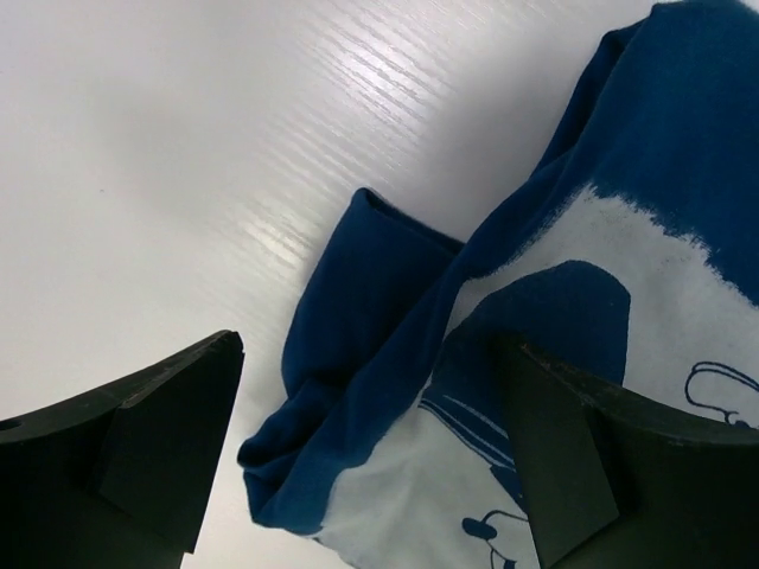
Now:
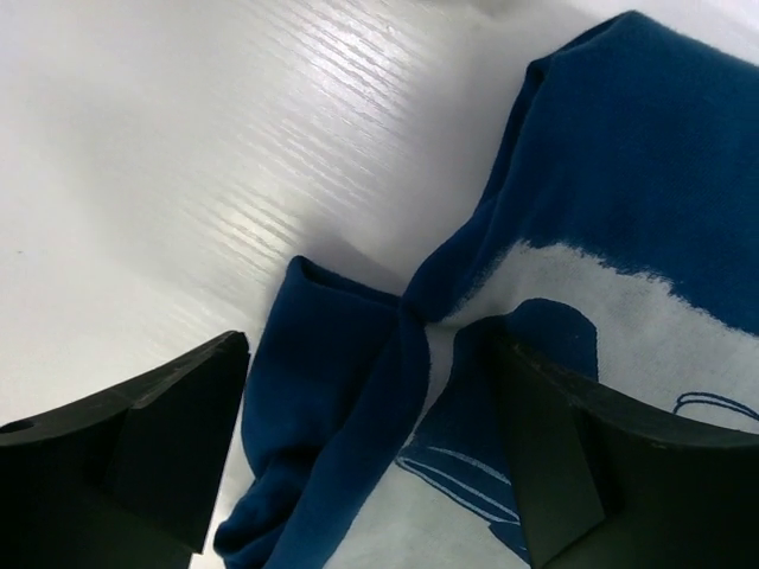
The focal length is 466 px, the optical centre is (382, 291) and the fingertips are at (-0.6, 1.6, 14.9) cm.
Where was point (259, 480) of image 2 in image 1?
[291, 400]
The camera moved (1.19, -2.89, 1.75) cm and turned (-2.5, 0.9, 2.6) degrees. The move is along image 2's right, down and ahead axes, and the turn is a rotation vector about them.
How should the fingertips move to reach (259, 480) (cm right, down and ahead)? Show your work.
Same point in image 1: (291, 400)
Lens distortion: small
Without the rotation = (291, 400) rotated by (2.5, -0.9, -2.6) degrees = (289, 383)
Parallax in y = 383 − 480 = -97 px
Pixels from centre = 383 − 291 = 92 px
Depth = (focal length × move down − pixels from centre × move ahead) / parallax = (466 × (-2.89) − 92 × 1.75) / (-97) = (-1346.74 − 161) / (-97) = -1507.74 / (-97) = 15.5 cm
Right of the camera = (x − centre x) × depth / focal length = (259 − 382) × 15.5 / 466 = -4.1 cm
Down from the camera = (y − centre y) × depth / focal length = (480 − 291) × 15.5 / 466 = 6.3 cm
From the fingertips = (right, down, depth) − fingertips = (-4.1, 6.3, 15.5) − (-0.6, 1.6, 14.9) = (-3.5, 4.7, 0.6) cm
Between the fingers? no
